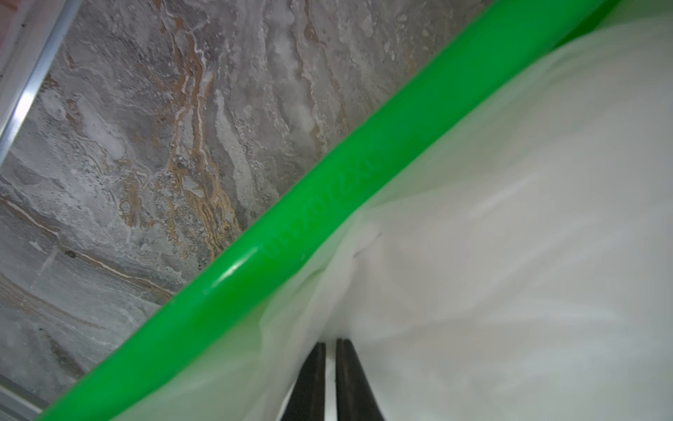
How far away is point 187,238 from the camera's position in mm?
158

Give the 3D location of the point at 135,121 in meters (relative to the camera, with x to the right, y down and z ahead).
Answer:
(-0.121, -0.055, 0.147)

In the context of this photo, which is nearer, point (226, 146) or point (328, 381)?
point (328, 381)

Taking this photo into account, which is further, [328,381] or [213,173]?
[213,173]

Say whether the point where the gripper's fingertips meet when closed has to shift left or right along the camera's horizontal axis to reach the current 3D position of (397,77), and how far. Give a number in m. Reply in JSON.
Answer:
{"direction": "right", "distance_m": 0.041}

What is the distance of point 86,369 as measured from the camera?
0.17m

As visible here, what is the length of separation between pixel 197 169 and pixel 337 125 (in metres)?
0.09

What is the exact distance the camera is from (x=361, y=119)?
0.486ft

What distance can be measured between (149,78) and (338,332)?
0.568 ft

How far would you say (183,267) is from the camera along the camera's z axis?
0.528ft

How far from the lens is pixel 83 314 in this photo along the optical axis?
16.5cm

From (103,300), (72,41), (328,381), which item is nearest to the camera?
(328,381)

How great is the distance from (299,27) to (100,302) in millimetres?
216

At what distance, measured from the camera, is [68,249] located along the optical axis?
15.8cm

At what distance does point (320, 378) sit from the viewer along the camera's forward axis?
72 millimetres

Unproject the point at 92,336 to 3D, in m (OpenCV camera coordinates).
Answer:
(-0.170, 0.081, 0.168)

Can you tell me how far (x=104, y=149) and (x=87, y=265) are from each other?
0.247 feet

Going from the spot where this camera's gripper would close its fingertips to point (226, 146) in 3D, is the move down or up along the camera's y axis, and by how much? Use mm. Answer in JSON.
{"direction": "up", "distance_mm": 91}

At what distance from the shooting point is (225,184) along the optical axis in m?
0.15

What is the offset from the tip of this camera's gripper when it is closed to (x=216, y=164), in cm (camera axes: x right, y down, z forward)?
(-7.3, -8.1, 5.6)

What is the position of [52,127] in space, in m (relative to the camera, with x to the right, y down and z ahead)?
(-0.173, -0.052, 0.147)

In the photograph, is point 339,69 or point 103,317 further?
point 103,317

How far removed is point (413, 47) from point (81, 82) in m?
0.20

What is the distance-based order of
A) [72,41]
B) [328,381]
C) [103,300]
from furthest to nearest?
[103,300], [72,41], [328,381]

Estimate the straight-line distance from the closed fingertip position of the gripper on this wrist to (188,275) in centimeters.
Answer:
11.9

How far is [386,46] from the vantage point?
14.2cm
